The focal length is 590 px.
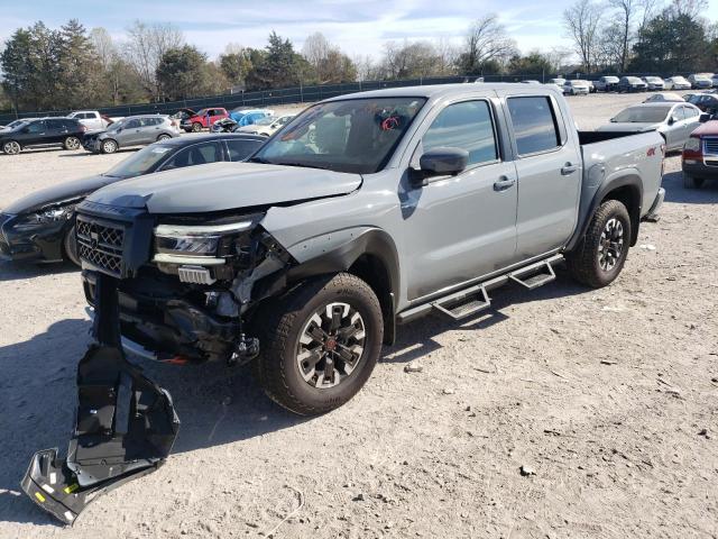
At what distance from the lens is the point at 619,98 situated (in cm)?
5125

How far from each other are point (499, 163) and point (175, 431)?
3.06 metres

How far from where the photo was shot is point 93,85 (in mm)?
63531

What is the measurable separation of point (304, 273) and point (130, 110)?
184 ft

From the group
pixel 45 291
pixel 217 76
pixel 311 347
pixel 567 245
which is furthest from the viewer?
pixel 217 76

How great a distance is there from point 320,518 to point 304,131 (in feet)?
9.79

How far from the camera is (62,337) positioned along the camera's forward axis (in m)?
5.15

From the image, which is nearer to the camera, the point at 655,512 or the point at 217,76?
the point at 655,512

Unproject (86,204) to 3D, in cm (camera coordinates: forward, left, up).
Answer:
(371, 172, 41)

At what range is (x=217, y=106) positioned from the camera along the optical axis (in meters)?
54.6

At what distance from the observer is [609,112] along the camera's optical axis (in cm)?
3553

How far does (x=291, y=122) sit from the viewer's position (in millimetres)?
5074

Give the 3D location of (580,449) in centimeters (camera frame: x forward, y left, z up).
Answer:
(333, -126, -102)

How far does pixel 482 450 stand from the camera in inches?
132

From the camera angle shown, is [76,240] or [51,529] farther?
[76,240]

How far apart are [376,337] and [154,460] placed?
1508 mm

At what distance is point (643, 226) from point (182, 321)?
7830 mm

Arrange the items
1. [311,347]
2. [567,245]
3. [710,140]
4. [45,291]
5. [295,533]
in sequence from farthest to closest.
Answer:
1. [710,140]
2. [45,291]
3. [567,245]
4. [311,347]
5. [295,533]

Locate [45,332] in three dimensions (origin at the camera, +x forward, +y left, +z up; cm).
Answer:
(527, 281, -57)

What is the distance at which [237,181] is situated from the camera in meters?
3.51

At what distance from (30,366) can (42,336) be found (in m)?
0.67

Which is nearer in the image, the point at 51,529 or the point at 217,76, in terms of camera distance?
the point at 51,529

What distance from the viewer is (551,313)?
5391mm
